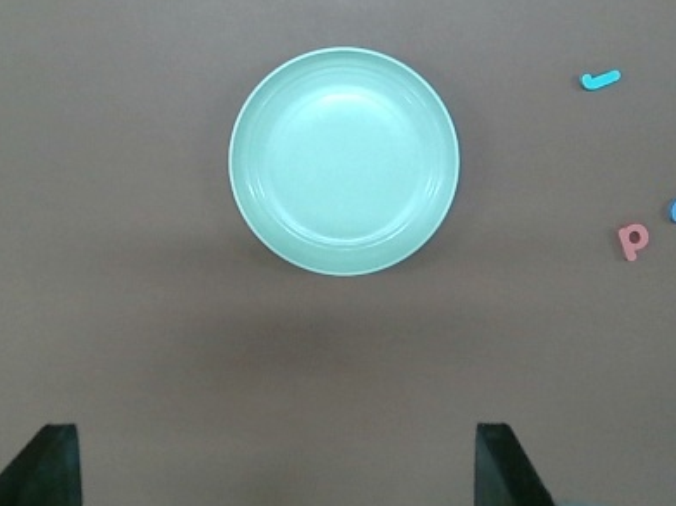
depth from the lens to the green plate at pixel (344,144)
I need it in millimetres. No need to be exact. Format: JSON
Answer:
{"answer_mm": 593}
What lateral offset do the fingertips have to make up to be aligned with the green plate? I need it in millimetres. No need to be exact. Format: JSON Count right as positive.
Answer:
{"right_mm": 30}
